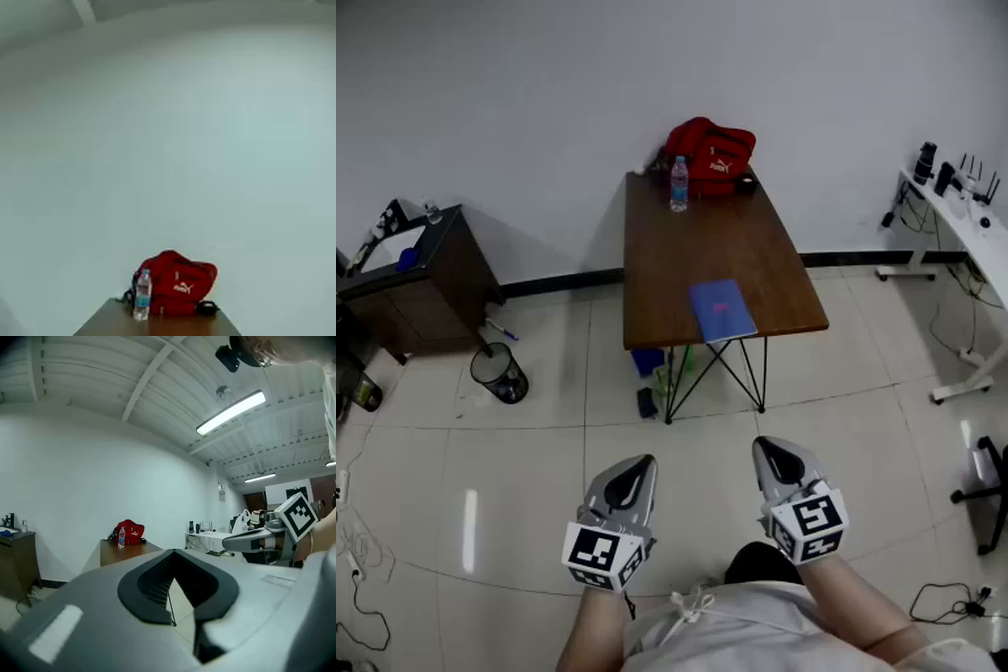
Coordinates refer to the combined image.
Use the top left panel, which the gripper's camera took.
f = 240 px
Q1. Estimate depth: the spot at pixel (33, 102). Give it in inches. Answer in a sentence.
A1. From the lens, the spot at pixel (33, 102) is about 63.3 inches away.

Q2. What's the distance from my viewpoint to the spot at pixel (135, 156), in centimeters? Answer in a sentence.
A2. The spot at pixel (135, 156) appears at a camera distance of 149.0 centimeters.

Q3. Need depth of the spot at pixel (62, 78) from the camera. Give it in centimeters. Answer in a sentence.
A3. From where the picture was taken, the spot at pixel (62, 78) is about 165.6 centimeters away.

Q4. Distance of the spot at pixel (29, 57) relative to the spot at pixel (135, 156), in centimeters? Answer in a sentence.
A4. The spot at pixel (135, 156) and the spot at pixel (29, 57) are 119.0 centimeters apart.

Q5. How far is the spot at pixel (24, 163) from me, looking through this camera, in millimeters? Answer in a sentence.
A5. The depth of the spot at pixel (24, 163) is 1480 millimeters.

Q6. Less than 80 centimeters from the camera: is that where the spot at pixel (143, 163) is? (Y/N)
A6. N

